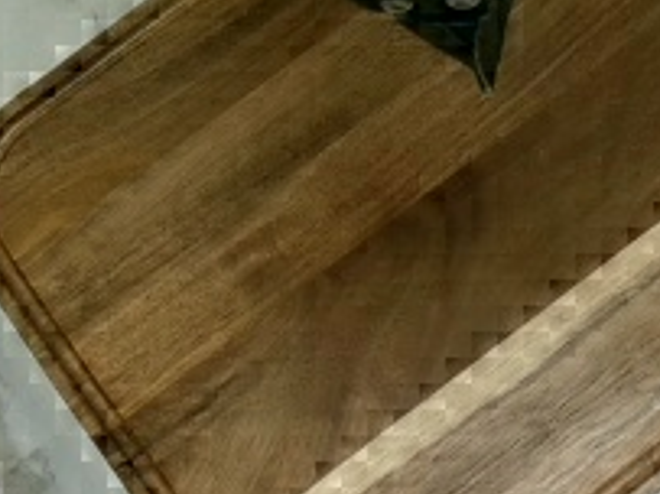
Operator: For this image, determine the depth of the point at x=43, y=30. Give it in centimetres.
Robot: 49.9 cm.
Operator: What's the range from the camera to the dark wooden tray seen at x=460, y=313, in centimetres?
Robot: 43.3 cm.
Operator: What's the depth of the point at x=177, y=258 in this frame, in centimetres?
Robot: 45.6 cm.
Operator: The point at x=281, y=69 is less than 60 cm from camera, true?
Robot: Yep.
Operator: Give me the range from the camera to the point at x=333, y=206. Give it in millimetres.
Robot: 449 mm.
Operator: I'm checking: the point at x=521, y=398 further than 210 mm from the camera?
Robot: Yep.
